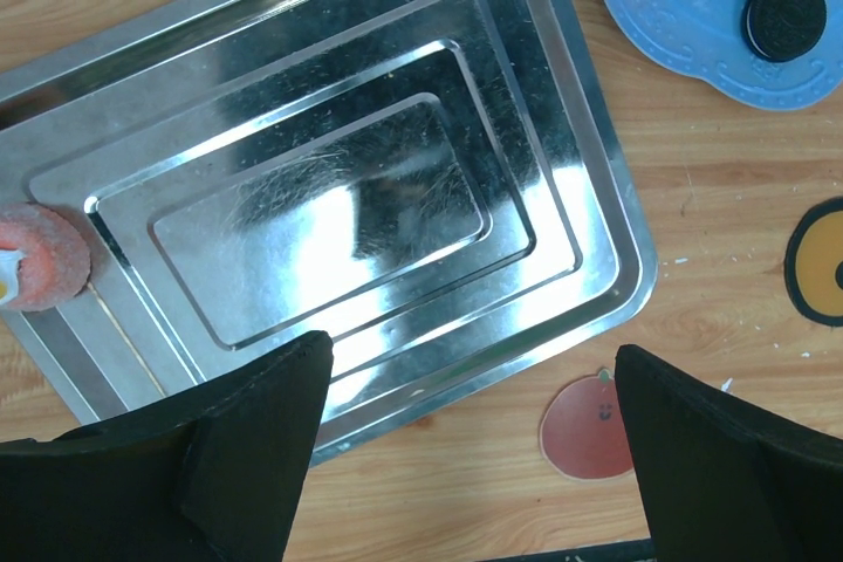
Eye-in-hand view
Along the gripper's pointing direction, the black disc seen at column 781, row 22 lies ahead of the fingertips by 22.0 cm.
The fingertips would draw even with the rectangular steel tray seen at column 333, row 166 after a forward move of 15.0 cm.
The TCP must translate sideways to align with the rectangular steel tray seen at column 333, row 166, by 8.2 cm to the left.
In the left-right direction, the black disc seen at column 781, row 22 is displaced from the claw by 17.2 cm to the right.
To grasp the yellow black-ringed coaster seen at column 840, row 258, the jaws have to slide right.
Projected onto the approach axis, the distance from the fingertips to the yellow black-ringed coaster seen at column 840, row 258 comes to 15.8 cm.
